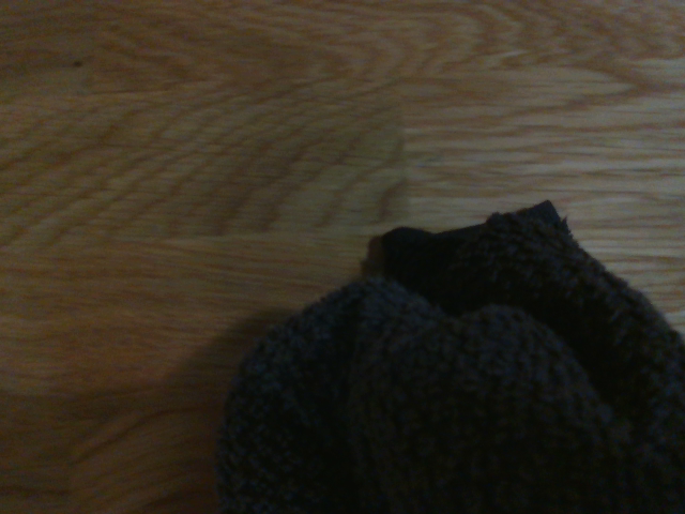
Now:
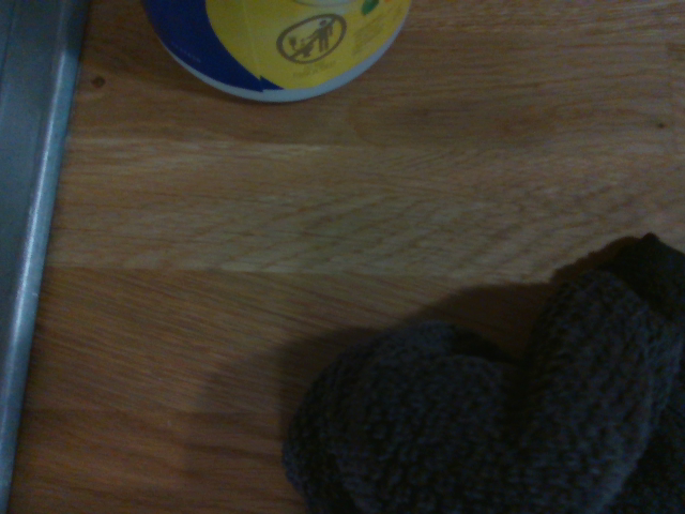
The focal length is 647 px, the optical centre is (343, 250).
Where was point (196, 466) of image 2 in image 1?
out of view
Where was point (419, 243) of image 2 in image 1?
out of view
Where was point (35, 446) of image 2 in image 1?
out of view
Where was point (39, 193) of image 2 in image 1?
out of view
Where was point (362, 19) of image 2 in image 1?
out of view
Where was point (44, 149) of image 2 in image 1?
out of view
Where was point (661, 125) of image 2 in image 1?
[77, 64]
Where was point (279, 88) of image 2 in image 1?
out of view
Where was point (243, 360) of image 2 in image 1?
out of view
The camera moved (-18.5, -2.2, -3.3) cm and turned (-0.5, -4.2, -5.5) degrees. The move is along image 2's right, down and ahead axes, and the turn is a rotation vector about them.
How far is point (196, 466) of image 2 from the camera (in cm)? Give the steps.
Match in image 1: out of view, so can't triangulate
Depth ≈ 22.3 cm
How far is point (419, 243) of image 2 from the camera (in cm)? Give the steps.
Match in image 1: out of view, so can't triangulate
Depth ≈ 24.0 cm
